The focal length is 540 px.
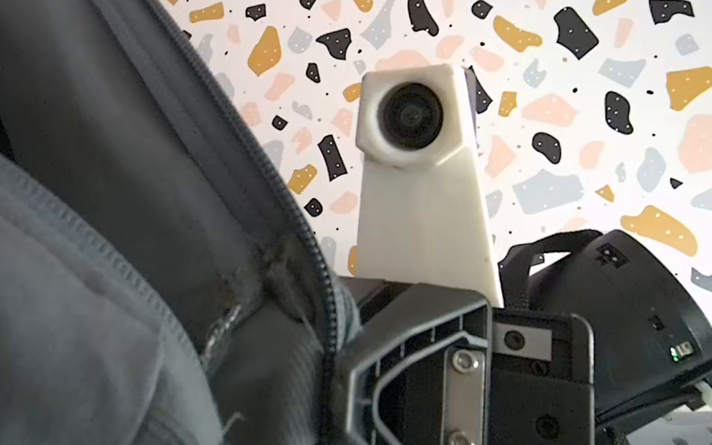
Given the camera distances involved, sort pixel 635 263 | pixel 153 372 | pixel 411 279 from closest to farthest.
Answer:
pixel 153 372
pixel 411 279
pixel 635 263

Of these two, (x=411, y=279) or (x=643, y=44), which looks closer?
(x=411, y=279)

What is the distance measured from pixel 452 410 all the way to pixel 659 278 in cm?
12.7

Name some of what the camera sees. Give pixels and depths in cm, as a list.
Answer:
- zip track [190,63]: 11.8 cm

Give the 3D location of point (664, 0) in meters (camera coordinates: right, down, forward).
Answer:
(0.329, -0.239, 0.724)

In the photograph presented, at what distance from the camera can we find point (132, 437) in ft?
0.24

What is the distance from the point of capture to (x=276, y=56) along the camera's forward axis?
0.71m

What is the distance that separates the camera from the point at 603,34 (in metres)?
0.72

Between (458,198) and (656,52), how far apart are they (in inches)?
24.41

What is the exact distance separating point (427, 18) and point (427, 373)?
613mm

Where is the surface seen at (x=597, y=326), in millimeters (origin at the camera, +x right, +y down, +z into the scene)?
(89, 37, 257)

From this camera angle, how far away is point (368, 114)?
20.4 cm

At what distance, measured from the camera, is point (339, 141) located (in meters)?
0.72

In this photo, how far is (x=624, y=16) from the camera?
2.374 ft

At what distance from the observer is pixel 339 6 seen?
2.317 feet

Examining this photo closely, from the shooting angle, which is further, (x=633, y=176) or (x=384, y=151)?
(x=633, y=176)

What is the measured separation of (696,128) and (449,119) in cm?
63.2

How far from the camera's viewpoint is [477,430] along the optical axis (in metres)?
0.17
